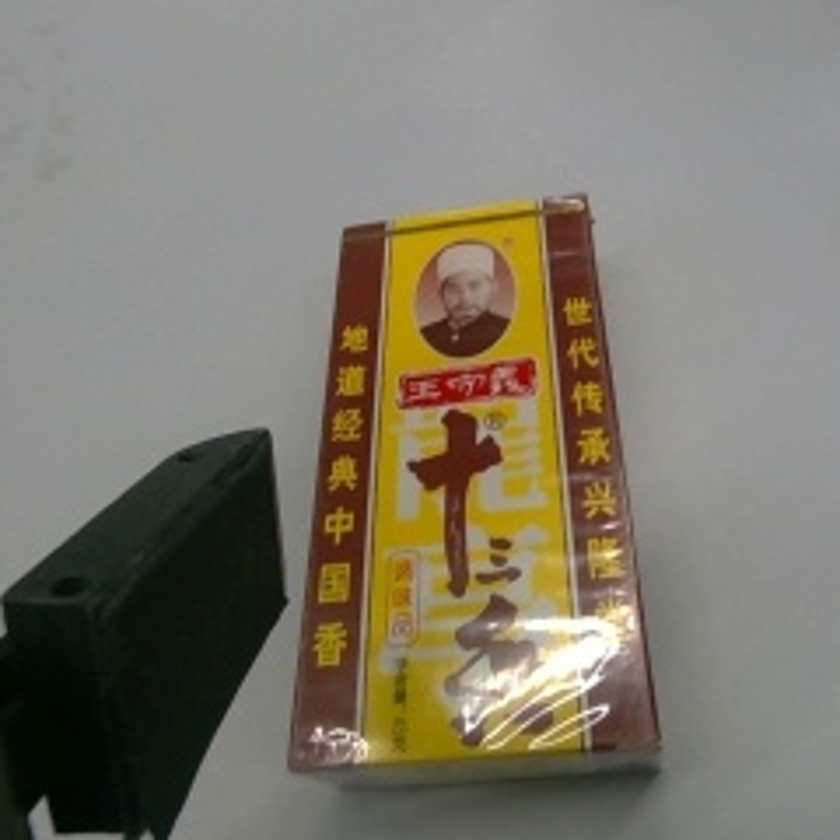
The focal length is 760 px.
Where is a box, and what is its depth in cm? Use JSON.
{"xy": [474, 673], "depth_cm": 12.1}
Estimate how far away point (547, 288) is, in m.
0.16
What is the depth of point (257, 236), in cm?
21.7
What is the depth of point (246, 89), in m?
0.26
